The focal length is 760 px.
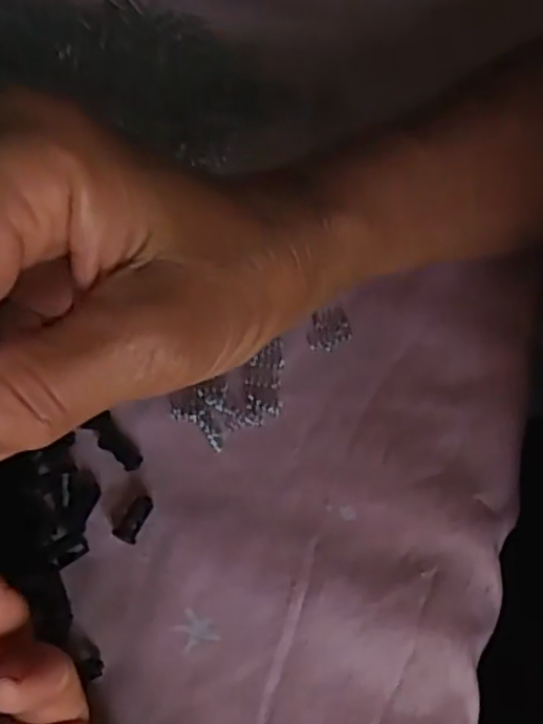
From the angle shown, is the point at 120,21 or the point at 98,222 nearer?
the point at 98,222

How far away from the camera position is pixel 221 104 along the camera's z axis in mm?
366

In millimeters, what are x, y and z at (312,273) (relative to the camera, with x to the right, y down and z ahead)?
(13, -23, 219)

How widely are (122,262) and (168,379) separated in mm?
29

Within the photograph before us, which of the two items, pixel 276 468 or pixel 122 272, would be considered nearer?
pixel 122 272

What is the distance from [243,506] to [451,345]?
0.101 meters

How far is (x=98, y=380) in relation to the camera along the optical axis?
0.607 ft

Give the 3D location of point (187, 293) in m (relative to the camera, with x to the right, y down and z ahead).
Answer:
(-0.019, -0.015, 0.191)

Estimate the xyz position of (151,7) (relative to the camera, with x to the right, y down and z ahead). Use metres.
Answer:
(-0.051, -0.159, 0.397)

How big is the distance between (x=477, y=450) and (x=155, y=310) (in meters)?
0.134

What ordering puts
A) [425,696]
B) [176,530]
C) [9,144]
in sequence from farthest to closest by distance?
[176,530]
[425,696]
[9,144]

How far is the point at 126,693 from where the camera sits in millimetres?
238

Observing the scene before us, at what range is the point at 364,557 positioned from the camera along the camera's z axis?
0.249 metres

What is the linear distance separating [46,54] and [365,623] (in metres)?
0.296

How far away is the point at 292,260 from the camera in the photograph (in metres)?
0.213

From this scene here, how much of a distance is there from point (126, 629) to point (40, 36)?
27.8cm

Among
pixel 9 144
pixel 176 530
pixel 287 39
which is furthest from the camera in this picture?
pixel 287 39

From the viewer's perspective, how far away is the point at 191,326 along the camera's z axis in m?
0.190

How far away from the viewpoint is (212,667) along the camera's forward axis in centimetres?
23.8

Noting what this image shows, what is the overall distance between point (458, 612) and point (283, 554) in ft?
0.205

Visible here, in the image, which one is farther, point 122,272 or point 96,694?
point 96,694

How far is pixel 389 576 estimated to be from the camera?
0.243 metres

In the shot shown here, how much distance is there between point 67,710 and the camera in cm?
20.4
